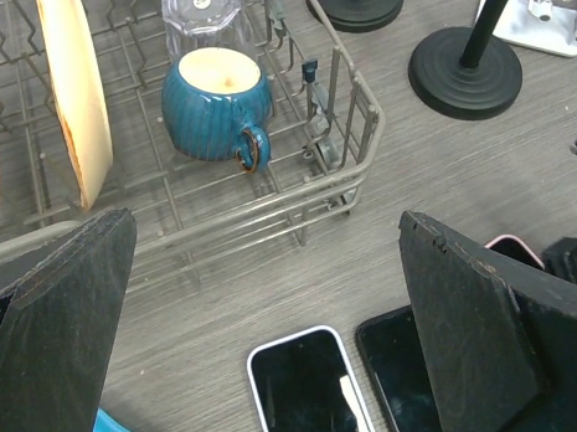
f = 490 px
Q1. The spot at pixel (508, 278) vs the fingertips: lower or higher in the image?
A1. In the image, the spot at pixel (508, 278) appears lower than the fingertips.

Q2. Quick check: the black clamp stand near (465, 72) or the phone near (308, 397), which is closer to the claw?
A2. That would be the phone.

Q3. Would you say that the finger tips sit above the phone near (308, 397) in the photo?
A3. Yes.

